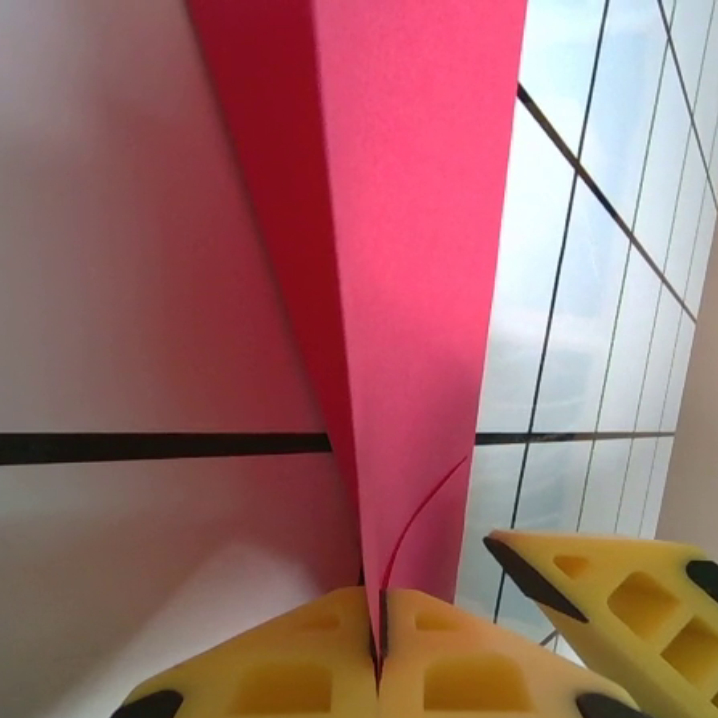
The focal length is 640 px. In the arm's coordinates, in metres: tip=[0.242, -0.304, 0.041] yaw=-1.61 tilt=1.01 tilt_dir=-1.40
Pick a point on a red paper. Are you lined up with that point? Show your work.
Red paper: pixel (367, 108)
Going straight down, the gripper lands at: (221, 557)
Error right in the picture ≈ 0.027 m
Error up in the picture ≈ 0.075 m
Picture right, in the arm's axes = (cos(yaw), sin(yaw)) = (cos(-1.61), sin(-1.61)) = (-0.039, -0.999)
Picture up, in the arm's axes = (-sin(yaw), cos(yaw)) = (0.999, -0.039)
Move = error right × picture right + error up × picture up = 0.027 × (-0.039, -0.999) + 0.075 × (0.999, -0.039) = (0.074, -0.030) m
Goal = tip + move = (0.242, -0.304) + (0.074, -0.030) = (0.316, -0.334) m
Distance to move = √(0.074² + (-0.030)²) = 0.080 m
Lined up (within 0.02 m)? 0.080 ≥ 0.02, so no
